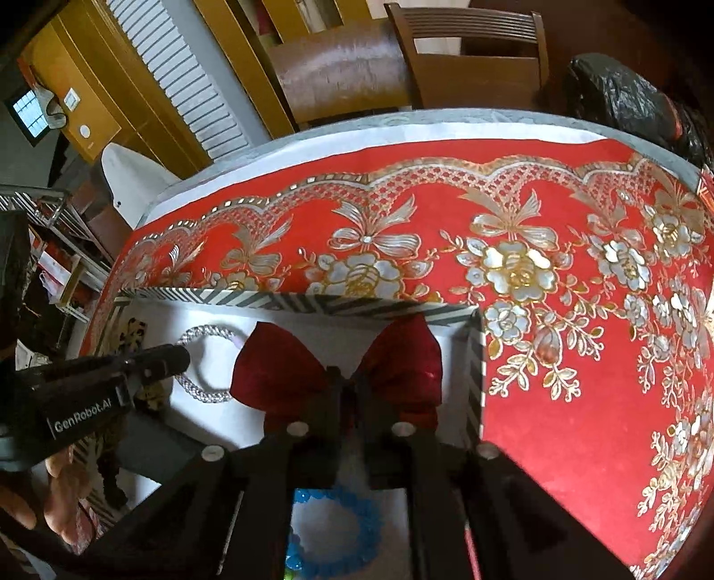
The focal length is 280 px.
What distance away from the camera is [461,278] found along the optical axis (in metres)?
0.161

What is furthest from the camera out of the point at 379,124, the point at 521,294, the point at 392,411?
the point at 379,124

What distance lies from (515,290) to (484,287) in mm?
21

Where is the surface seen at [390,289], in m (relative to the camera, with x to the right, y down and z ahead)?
(0.029, -0.010, 0.172)

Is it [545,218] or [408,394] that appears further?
[545,218]

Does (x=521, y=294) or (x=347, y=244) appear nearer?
(x=521, y=294)

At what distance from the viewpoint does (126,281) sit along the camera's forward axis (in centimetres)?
29.9

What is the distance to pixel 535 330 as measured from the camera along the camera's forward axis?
13.1 centimetres

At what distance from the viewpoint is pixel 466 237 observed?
17.4cm

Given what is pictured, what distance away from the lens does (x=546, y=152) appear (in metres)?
0.192

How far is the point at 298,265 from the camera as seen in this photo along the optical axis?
205 mm

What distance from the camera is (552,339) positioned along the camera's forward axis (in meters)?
0.125

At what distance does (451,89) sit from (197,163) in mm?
911

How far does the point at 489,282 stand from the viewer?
0.154 metres

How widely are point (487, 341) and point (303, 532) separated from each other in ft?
0.493

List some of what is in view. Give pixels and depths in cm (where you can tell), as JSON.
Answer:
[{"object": "dark red bow", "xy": [277, 370], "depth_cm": 13.0}, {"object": "blue bead bracelet", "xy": [338, 536]}]

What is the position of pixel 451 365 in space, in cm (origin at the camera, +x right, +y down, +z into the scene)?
(5.6, 3.2, 13.3)

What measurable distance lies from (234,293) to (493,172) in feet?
0.762
